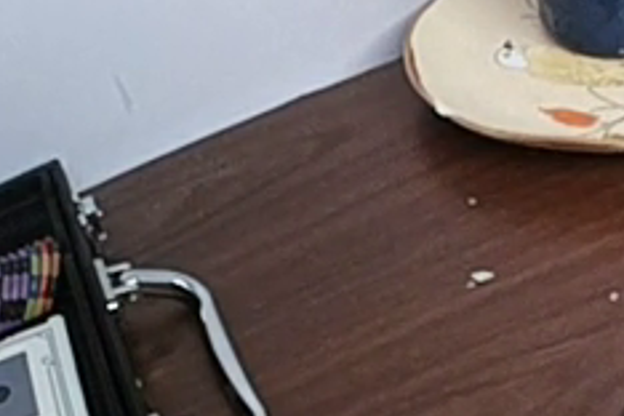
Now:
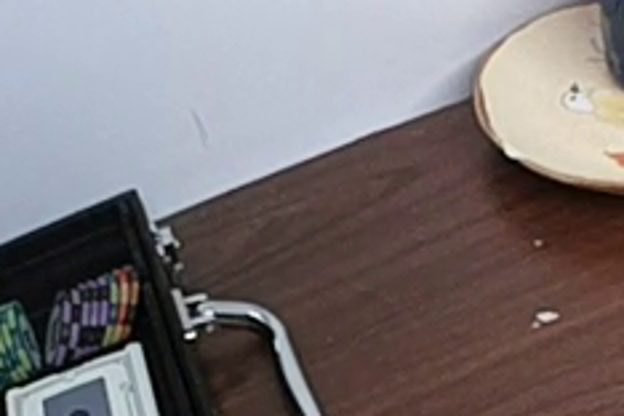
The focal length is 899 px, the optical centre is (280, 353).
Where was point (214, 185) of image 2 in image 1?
[142, 153]
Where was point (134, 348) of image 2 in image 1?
[56, 320]
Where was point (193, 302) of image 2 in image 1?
[115, 272]
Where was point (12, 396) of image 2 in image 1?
out of view
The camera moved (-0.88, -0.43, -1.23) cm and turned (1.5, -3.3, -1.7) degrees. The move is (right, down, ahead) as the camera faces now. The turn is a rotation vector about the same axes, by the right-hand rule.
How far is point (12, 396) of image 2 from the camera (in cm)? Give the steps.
Match in image 1: out of view, so can't triangulate
Depth by eye ≈ 37.8 cm
